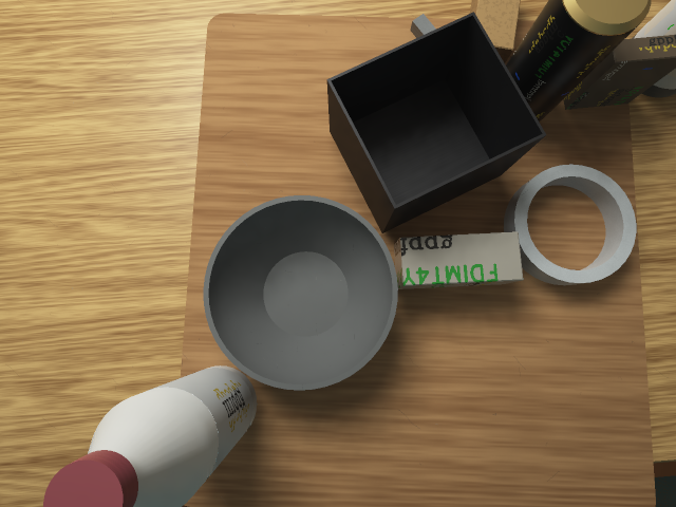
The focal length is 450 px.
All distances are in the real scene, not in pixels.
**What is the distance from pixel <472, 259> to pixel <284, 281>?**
15.0 cm

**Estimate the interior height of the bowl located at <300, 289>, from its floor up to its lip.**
4.9 cm

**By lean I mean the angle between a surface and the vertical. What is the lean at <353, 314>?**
41°

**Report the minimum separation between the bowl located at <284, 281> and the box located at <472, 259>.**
0.8 cm

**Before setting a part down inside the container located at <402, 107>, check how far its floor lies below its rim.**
8.5 cm

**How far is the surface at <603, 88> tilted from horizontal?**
90°

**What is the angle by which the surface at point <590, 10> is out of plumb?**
89°

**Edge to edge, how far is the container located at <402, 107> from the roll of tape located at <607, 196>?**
1.9 cm

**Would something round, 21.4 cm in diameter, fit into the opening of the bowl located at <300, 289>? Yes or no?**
no

